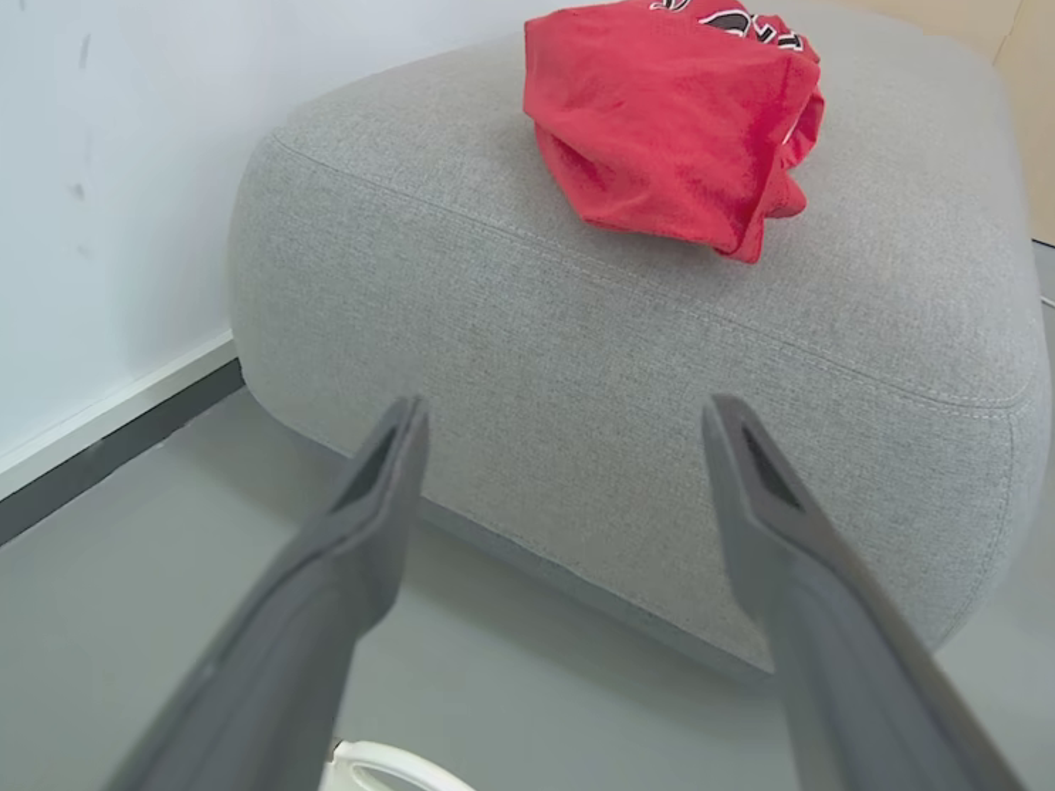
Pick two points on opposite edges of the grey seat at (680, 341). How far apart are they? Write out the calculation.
Physical size ≈ 54.0 cm
Opposite edges: (260, 403), (1038, 290)
Size in the image = √((1038 - 260)² + (403 - 290)²) = 786 px
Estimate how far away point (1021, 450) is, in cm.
35.8
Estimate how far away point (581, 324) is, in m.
0.386
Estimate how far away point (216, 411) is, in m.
0.653
